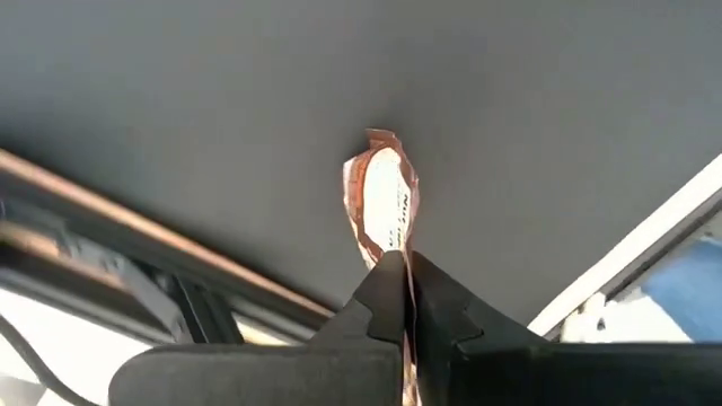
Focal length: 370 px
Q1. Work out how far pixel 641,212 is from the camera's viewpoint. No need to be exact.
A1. approx. 20 centimeters

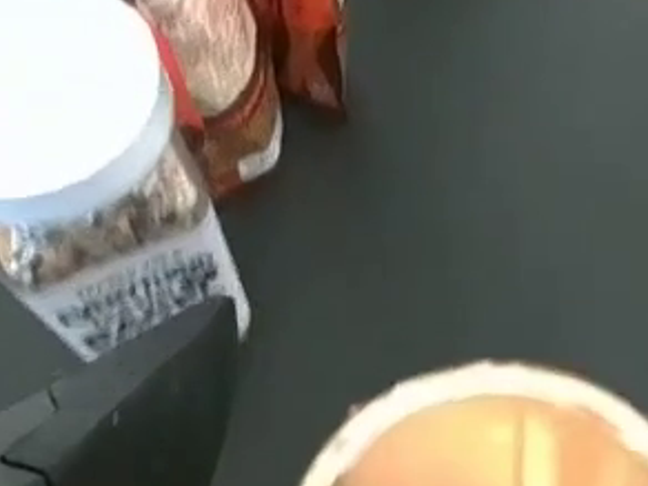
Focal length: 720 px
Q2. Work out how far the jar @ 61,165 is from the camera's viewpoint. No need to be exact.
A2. approx. 12 centimeters

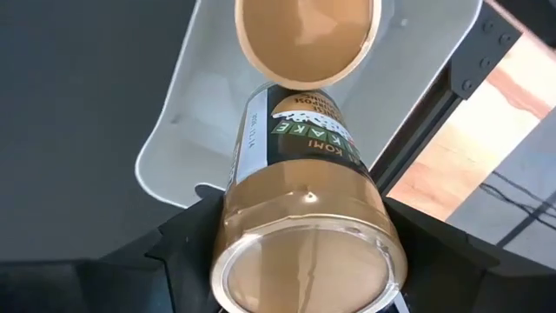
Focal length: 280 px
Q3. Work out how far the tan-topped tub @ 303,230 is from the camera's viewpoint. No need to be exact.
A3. approx. 7 centimeters

